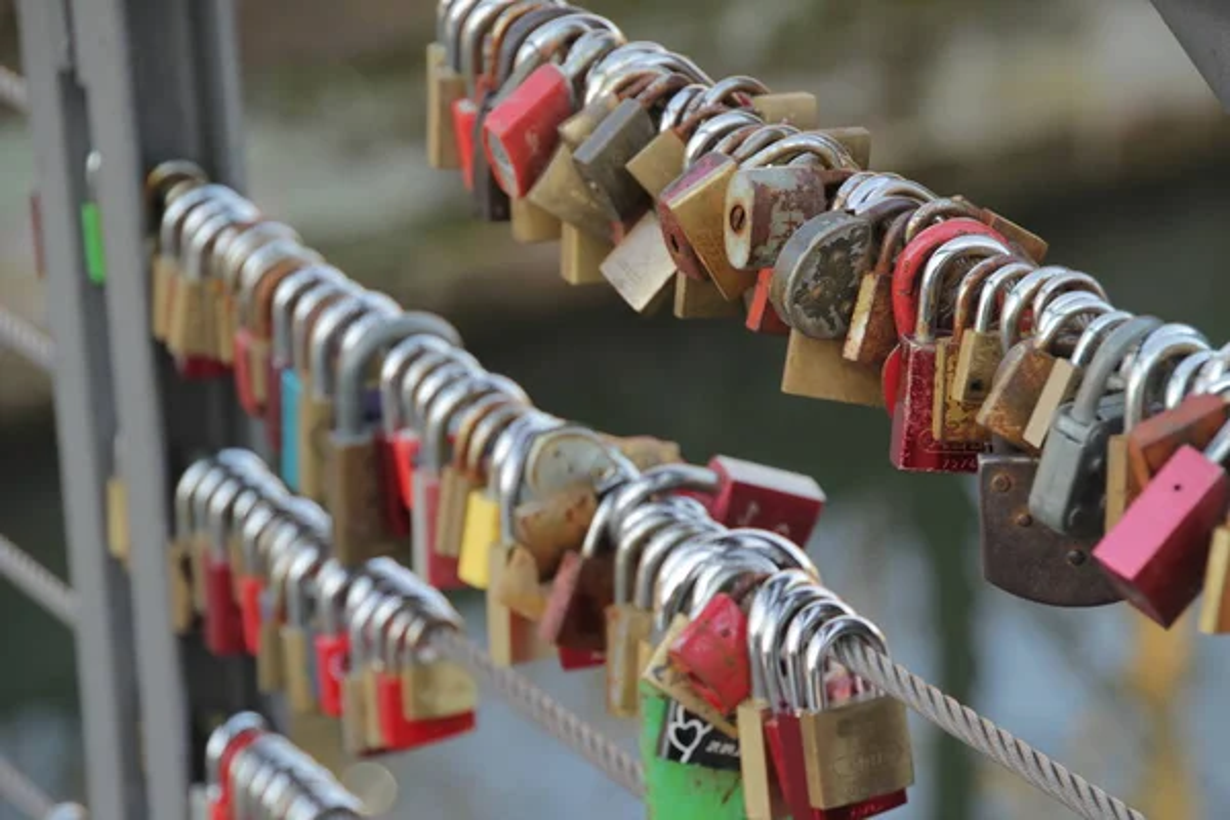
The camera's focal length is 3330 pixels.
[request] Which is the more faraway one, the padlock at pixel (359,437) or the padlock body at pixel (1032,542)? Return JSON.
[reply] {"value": "padlock"}
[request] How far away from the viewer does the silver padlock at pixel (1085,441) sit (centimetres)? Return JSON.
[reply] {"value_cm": 84}
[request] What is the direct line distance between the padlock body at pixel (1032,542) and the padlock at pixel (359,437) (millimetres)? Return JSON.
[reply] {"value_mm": 455}
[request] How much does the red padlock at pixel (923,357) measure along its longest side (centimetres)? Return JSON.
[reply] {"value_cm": 7}
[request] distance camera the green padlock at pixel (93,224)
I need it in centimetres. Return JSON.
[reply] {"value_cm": 145}
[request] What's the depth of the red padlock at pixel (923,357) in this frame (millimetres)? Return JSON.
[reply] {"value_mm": 906}
